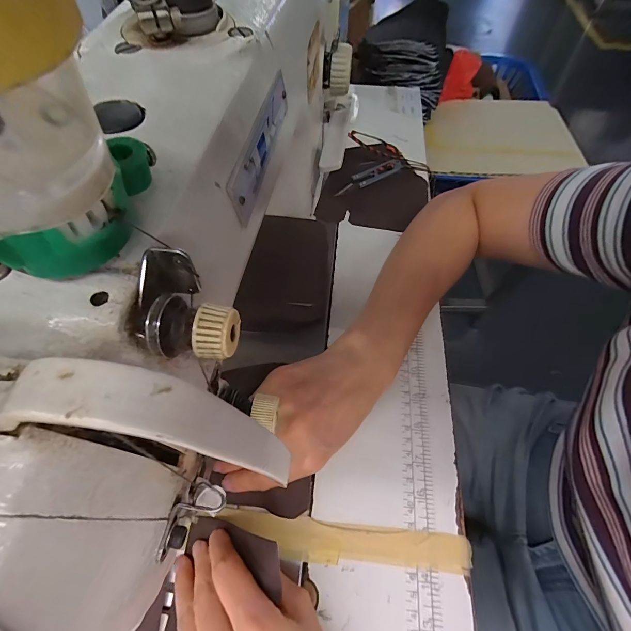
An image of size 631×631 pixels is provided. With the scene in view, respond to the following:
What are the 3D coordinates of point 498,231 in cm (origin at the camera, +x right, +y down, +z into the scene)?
(17.3, -7.9, 31.8)

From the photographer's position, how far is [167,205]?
0.108 metres

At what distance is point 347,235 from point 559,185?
0.680 ft

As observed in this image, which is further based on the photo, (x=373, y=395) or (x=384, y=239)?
(x=384, y=239)

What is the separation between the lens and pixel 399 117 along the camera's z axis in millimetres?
511

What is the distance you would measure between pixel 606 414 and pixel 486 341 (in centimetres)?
98.6

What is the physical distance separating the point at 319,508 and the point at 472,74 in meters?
0.817

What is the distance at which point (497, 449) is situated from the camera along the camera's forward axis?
0.435 meters

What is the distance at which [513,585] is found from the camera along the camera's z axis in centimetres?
34.4

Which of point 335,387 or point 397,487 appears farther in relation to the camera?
point 397,487

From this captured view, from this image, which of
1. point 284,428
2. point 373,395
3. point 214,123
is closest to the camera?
point 214,123

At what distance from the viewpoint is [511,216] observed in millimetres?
314

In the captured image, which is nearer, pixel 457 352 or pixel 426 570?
pixel 426 570

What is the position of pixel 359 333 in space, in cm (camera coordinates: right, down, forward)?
(3.3, 1.4, 25.3)

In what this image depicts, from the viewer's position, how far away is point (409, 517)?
24.7 cm

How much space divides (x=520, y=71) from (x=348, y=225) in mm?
740

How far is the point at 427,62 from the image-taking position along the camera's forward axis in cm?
55.1

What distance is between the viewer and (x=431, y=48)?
0.532 m

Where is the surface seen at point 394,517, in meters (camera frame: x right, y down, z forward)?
(0.058, 0.149, 0.247)

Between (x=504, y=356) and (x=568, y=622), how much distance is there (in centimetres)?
92.0

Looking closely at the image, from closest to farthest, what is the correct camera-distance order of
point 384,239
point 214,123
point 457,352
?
1. point 214,123
2. point 384,239
3. point 457,352

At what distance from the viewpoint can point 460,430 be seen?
1.464 ft

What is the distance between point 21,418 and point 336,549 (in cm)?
23.3
